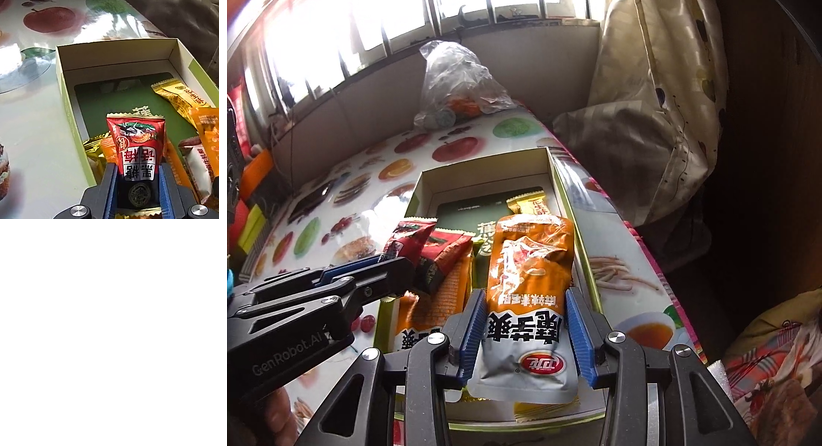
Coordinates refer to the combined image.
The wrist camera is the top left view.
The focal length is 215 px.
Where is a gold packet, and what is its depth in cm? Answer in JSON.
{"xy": [180, 97], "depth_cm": 21.2}
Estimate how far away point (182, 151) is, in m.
0.186
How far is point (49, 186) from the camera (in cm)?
15.3
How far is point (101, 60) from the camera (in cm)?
22.9
